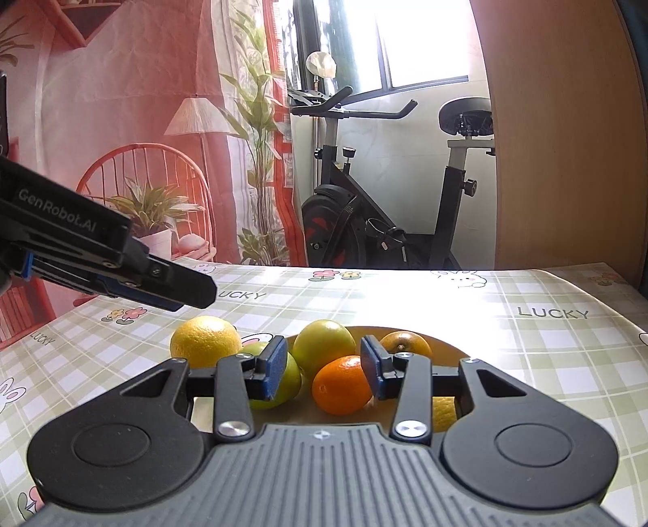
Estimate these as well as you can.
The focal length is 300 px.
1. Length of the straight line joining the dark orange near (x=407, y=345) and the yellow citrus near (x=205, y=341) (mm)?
143
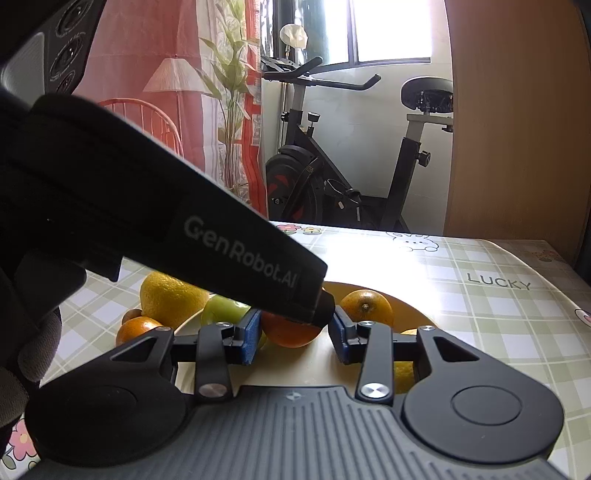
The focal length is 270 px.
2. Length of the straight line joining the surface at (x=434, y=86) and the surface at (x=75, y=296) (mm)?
886
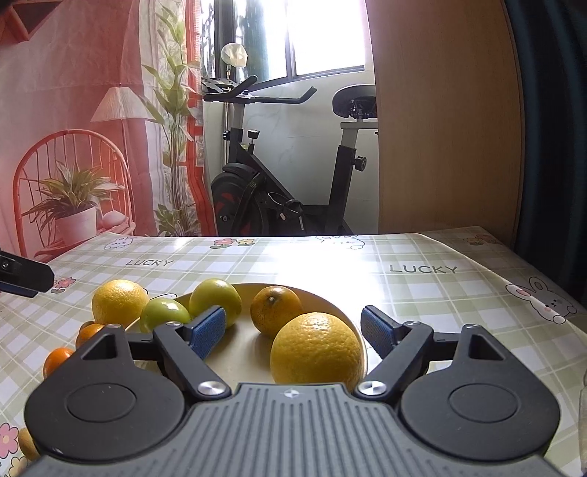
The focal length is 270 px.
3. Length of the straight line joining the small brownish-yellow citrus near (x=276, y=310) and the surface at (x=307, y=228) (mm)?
854
